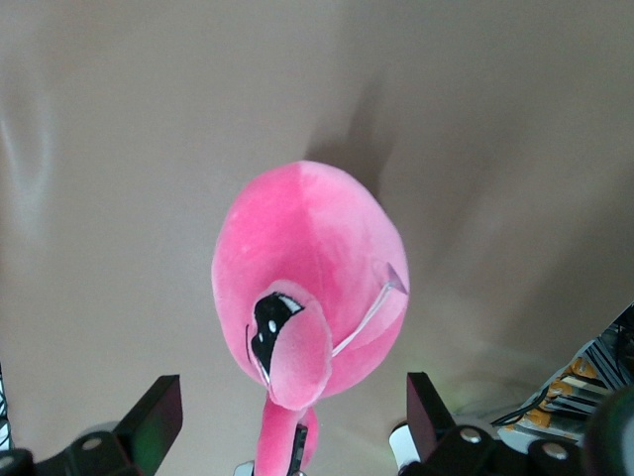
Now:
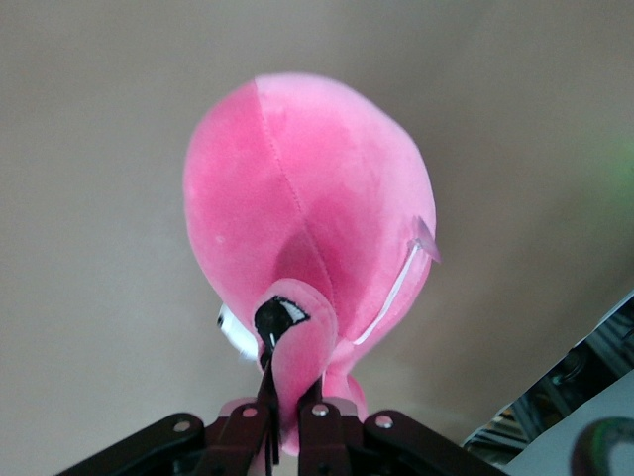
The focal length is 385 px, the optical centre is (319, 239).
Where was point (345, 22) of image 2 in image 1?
out of view
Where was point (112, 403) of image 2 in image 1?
[182, 350]
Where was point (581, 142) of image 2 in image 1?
out of view
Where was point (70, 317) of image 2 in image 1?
[138, 262]
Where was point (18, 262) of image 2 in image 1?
[89, 208]
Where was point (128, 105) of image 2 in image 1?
[170, 34]
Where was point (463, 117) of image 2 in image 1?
out of view
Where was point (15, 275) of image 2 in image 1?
[88, 222]
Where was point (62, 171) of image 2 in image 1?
[118, 111]
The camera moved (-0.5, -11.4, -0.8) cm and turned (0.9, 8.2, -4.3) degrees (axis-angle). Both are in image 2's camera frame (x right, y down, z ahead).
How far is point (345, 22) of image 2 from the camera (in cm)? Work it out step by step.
In image 1: out of view, so can't triangulate
Estimated depth ≈ 46.2 cm
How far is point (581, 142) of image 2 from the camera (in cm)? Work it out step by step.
In image 1: out of view, so can't triangulate
Estimated depth ≈ 56.0 cm
